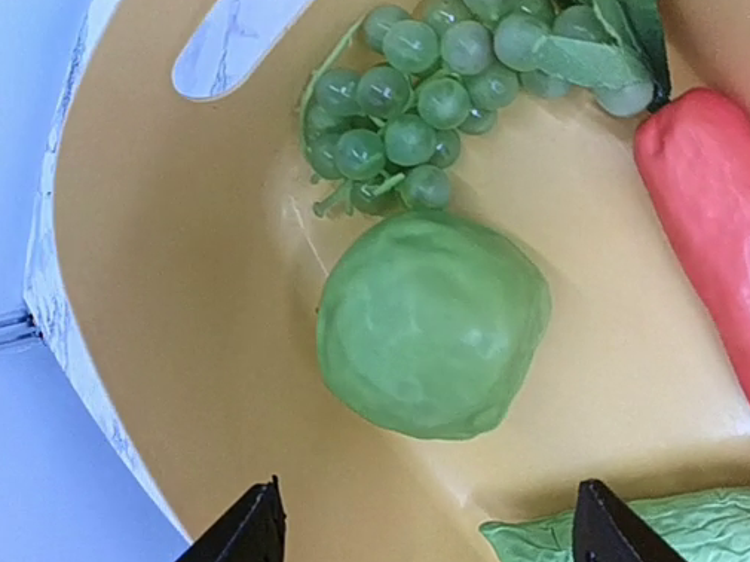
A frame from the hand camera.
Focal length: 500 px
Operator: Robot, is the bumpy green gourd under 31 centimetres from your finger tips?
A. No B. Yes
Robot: B
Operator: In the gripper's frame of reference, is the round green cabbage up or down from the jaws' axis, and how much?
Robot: 1.3 centimetres up
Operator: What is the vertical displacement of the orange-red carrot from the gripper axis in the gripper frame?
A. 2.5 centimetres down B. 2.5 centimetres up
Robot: B
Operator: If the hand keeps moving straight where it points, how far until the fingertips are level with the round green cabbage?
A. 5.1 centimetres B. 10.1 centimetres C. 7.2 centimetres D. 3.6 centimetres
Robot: A
